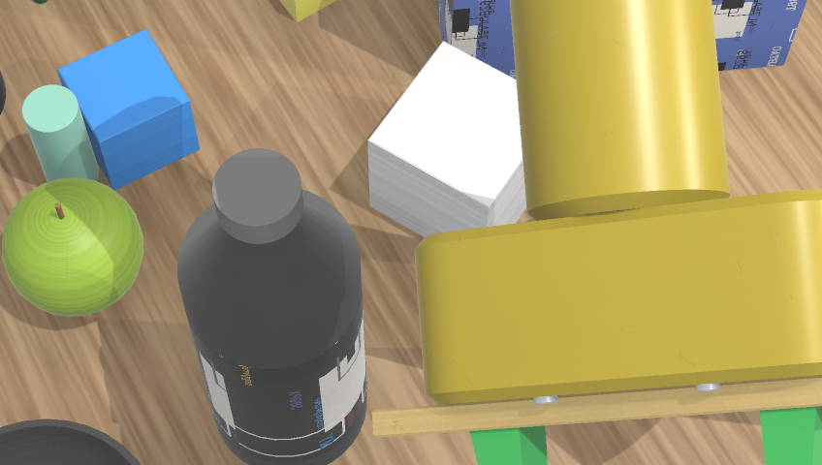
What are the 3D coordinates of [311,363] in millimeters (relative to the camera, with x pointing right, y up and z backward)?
(-37, -49, -636)

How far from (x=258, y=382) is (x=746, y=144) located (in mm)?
289

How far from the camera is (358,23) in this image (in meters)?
0.841

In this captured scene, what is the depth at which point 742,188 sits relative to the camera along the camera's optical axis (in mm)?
799

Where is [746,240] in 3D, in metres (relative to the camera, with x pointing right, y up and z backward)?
(0.065, -0.002, -0.335)

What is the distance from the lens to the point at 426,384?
36.4cm

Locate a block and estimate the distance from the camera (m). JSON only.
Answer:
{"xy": [450, 149], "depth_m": 0.737}

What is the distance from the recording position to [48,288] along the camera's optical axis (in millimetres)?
728

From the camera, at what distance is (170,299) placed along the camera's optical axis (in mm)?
771

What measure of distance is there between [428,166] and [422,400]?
103 millimetres

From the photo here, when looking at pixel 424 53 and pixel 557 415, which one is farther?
pixel 424 53

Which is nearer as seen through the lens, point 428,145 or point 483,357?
point 483,357

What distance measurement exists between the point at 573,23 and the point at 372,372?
0.422 m

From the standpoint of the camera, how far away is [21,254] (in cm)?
72.7

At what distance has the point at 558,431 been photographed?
0.743 meters

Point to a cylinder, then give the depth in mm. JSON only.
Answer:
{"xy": [59, 134], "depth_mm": 747}

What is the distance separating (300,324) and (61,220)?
0.162 metres

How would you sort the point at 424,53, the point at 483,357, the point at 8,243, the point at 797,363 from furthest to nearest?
the point at 424,53 → the point at 8,243 → the point at 483,357 → the point at 797,363

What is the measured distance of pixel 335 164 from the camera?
2.639ft
